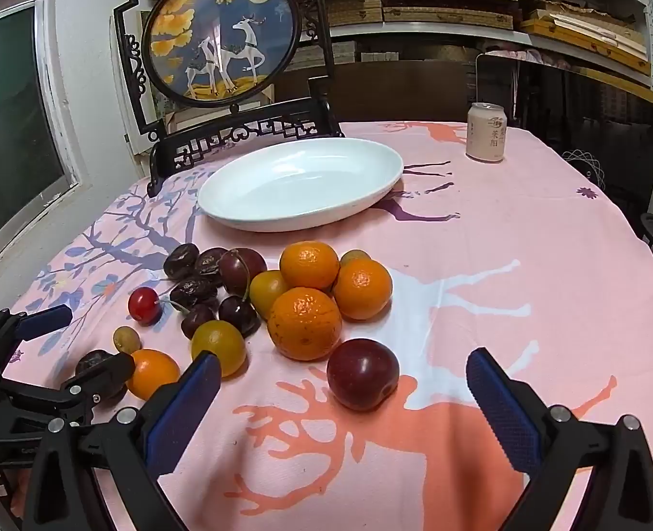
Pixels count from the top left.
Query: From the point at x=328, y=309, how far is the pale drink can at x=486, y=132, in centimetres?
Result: 38 centimetres
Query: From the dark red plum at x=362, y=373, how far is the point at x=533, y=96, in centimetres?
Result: 287 centimetres
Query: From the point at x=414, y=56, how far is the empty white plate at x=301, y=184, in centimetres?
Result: 104 centimetres
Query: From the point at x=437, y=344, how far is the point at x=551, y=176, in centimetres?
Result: 36 centimetres
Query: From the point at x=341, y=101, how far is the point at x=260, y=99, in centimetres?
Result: 36 centimetres
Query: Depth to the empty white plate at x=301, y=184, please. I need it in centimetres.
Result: 38 centimetres
